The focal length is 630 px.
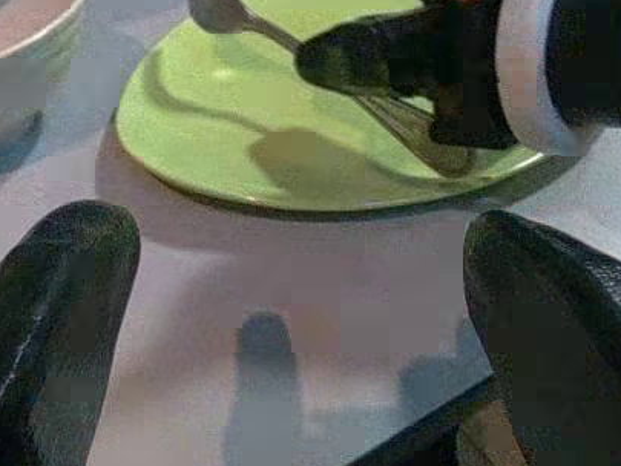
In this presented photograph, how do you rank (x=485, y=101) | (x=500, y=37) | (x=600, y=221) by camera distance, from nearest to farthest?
1. (x=500, y=37)
2. (x=485, y=101)
3. (x=600, y=221)

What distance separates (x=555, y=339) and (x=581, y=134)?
120mm

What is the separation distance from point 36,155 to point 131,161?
50 millimetres

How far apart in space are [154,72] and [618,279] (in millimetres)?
275

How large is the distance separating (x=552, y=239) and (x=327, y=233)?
15.3 cm

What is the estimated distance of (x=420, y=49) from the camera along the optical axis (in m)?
0.195

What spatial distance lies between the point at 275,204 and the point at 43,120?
15.0cm

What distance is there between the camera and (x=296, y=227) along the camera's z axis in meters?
0.240

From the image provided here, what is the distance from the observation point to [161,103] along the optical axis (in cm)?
29.4

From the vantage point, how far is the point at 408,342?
20.3cm

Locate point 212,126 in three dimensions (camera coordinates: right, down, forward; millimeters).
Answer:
(-46, -49, 284)

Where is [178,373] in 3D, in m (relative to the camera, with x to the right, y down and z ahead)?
(-0.042, 0.044, 0.198)

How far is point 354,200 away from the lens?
9.32 inches

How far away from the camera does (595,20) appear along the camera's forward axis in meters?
0.151

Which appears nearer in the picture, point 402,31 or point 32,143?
point 402,31

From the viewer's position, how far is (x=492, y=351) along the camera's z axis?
97mm

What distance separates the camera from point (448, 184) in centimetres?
23.9

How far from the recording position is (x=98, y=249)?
82mm

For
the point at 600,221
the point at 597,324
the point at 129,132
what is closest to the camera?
the point at 597,324

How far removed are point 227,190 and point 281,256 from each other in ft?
0.110

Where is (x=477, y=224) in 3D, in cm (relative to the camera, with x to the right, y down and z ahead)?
(2.6, -0.2, 10.2)

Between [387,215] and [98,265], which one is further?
[387,215]
